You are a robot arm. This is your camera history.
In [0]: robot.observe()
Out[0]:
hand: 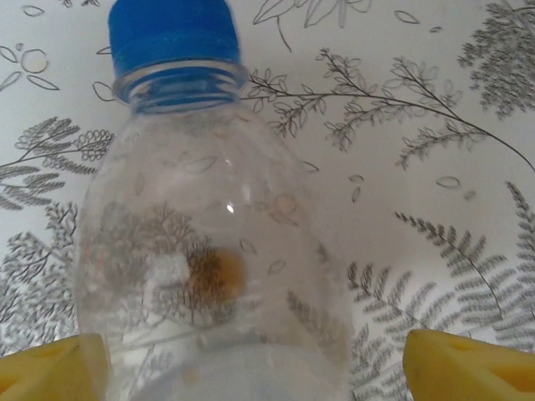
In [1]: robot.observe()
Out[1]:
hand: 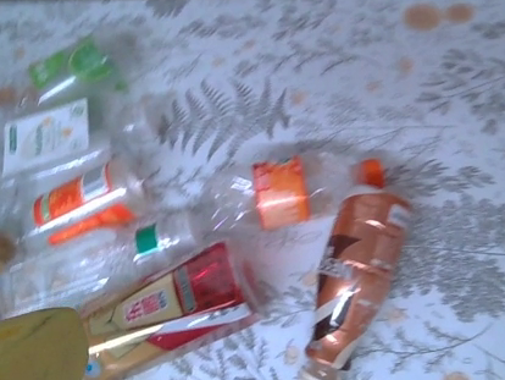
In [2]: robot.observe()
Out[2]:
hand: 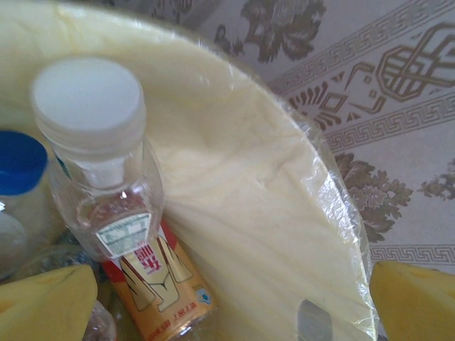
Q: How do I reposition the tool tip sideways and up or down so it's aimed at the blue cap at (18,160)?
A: It needs 4.1 in to the left and 0.7 in up.
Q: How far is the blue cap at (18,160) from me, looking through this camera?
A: About 5.3 in from the camera.
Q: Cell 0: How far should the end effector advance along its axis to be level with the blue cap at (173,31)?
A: About 1.7 in along the axis.
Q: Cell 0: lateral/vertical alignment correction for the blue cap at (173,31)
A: 0.9 in to the left and 3.0 in up in the tool frame.
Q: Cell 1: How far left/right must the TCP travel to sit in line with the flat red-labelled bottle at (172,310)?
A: It's 4.2 in to the left.
